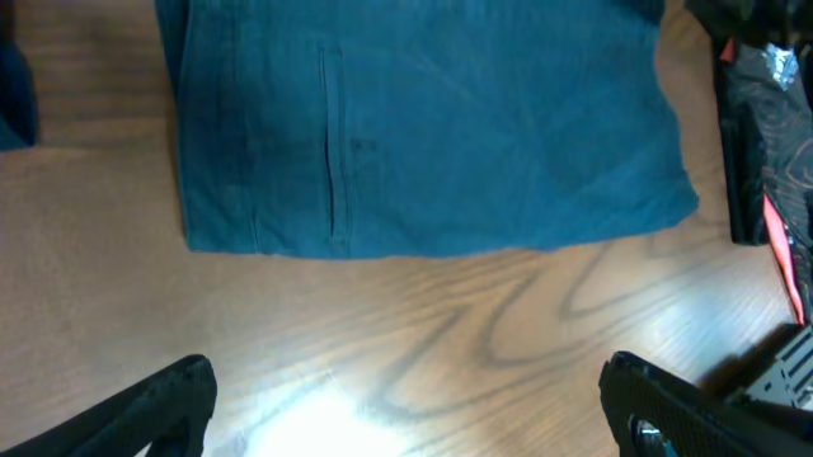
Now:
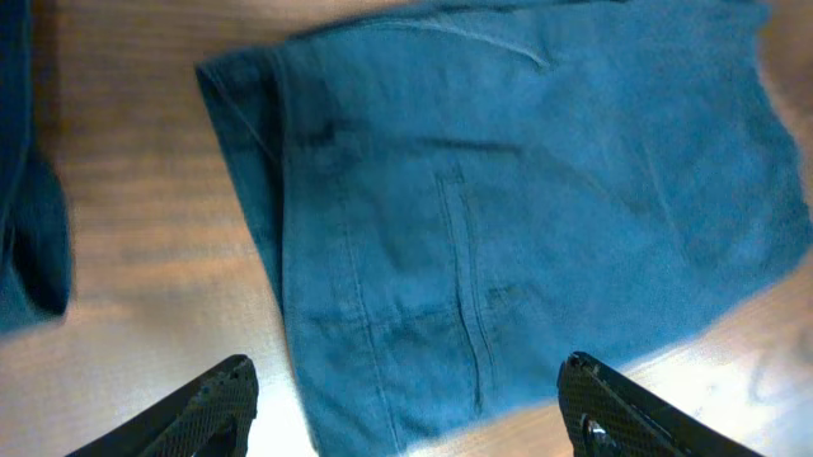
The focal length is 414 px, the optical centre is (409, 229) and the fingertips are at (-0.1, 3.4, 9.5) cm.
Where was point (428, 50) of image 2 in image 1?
out of view
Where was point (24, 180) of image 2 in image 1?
out of view
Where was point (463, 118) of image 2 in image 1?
[349, 16]
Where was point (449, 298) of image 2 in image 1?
[317, 139]
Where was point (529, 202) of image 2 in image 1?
[397, 82]
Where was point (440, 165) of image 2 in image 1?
[323, 40]
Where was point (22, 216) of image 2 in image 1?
out of view
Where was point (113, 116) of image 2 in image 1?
[57, 15]
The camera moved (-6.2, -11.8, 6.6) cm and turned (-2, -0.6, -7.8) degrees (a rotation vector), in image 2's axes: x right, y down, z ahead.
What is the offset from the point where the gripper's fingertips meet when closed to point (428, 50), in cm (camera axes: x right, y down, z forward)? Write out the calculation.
In image 1: out of view, so can't triangulate
Estimated depth ≈ 24.9 cm
Right of the camera = (x − centre x) × depth / focal length = (428 − 409) × 24.9 / 414 = 1.1 cm
Down from the camera = (y − centre y) × depth / focal length = (50 − 229) × 24.9 / 414 = -10.8 cm
Offset = (right, down, depth) − fingertips = (1.1, -10.8, 24.9) − (-0.1, 3.4, 9.5) = (1.2, -14.2, 15.4) cm
Is that point where the fingertips would close? no
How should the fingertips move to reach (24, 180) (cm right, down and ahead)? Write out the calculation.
In image 1: out of view, so can't triangulate
Estimated depth ≈ 16.1 cm
Right of the camera ≈ -15.2 cm
Down from the camera ≈ -1.9 cm
Offset = (right, down, depth) − fingertips = (-15.2, -1.9, 16.1) − (-0.1, 3.4, 9.5) = (-15.1, -5.3, 6.6) cm
Is that point where the fingertips would close? no
